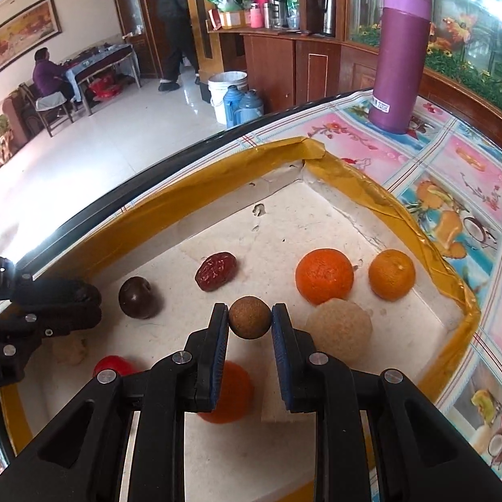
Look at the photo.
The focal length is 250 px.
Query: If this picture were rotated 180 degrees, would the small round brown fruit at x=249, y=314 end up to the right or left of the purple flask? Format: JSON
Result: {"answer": "right"}
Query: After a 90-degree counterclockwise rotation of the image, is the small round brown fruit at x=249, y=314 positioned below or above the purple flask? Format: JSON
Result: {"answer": "below"}
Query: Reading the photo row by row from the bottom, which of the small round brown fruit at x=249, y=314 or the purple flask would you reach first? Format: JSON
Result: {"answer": "the small round brown fruit"}
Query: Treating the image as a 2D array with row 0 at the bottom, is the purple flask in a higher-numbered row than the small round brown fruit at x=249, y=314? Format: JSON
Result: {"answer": "yes"}
